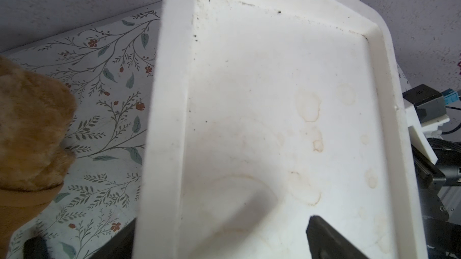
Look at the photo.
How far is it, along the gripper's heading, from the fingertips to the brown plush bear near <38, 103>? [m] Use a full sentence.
Along the tool axis, the brown plush bear near <38, 103> sits beyond the tool tip by 0.122 m.
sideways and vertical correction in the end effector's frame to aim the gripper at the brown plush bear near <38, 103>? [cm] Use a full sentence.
To line the gripper up with the brown plush bear near <38, 103> in its own frame, it should move 22.2 cm left and 2.4 cm up.
